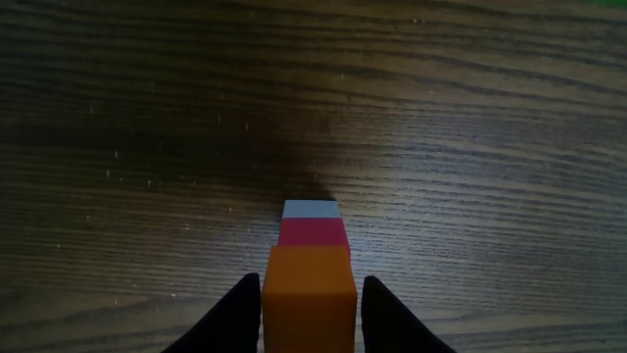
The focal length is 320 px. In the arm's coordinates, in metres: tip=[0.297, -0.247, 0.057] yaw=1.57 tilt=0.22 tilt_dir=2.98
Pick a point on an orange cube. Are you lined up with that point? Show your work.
Orange cube: pixel (309, 309)
Spot straight below the gripper: (308, 294)
Error right in the image: about 0.000 m
Error up in the image: about 0.003 m
Image right, in the arm's axes = (cos(yaw), sin(yaw)) = (cos(1.57), sin(1.57)) = (0.001, 1.000)
Image up, in the arm's axes = (-sin(yaw), cos(yaw)) = (-1.000, 0.001)
Move = error right * image right + error up * image up = 0.000 * (0.001, 1.000) + 0.003 * (-1.000, 0.001) = (-0.003, 0.000) m
Target = tip + move = (0.297, -0.247) + (-0.003, 0.000) = (0.294, -0.247) m
Length of the move = sqrt((-0.003)^2 + 0.000^2) = 0.003 m
Lined up (within 0.02 m)? 0.003 < 0.02, so yes
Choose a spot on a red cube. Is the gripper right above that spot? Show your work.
Red cube: pixel (313, 232)
Spot straight below the gripper: (308, 294)
Error right in the image: about 0.002 m
Error up in the image: about 0.010 m
Image right, in the arm's axes = (cos(yaw), sin(yaw)) = (cos(1.57), sin(1.57)) = (0.001, 1.000)
Image up, in the arm's axes = (-sin(yaw), cos(yaw)) = (-1.000, 0.001)
Move = error right * image right + error up * image up = 0.002 * (0.001, 1.000) + 0.010 * (-1.000, 0.001) = (-0.010, 0.002) m
Target = tip + move = (0.297, -0.247) + (-0.010, 0.002) = (0.287, -0.245) m
Length of the move = sqrt((-0.010)^2 + 0.002^2) = 0.010 m
Lined up (within 0.02 m)? 0.010 < 0.02, so yes
